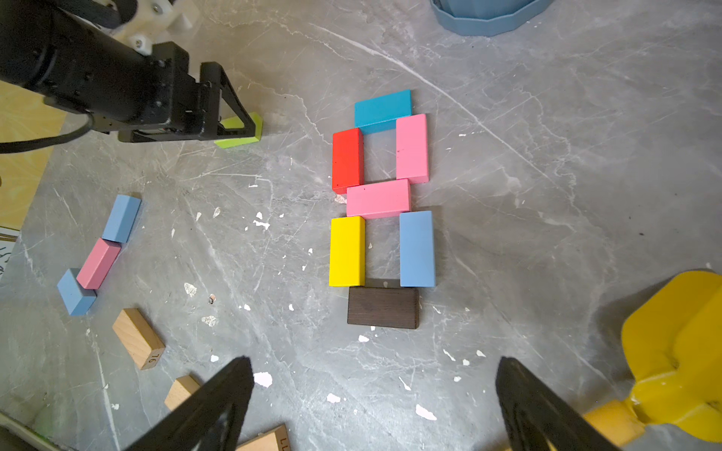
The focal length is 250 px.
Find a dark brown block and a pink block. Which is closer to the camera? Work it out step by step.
Dark brown block: pixel (384, 307), depth ~ 21.1 cm
Pink block: pixel (374, 201), depth ~ 23.6 cm
Compare the depths: 21.1 < 23.6
Closer to the camera: dark brown block
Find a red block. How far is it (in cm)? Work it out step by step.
Position in the image: (347, 176)
Edge pixels: (348, 130), (348, 187)
Size in the image = 187 - 130 = 57 px
Actual size ~ 5.7 cm
Distance = focal length * actual size / size in the image = 250 * 5.7 / 57 = 25.0 cm
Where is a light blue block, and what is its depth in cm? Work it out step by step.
Position in the image: (414, 221)
Edge pixels: (399, 249), (433, 248)
Size in the image = sqrt((433 - 399)**2 + (249 - 248)**2) = 34 px
Actual size ~ 2.8 cm
Distance = focal length * actual size / size in the image = 250 * 2.8 / 34 = 20.6 cm
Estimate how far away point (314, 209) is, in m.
0.270
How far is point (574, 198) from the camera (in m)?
0.201
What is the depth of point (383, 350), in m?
0.217
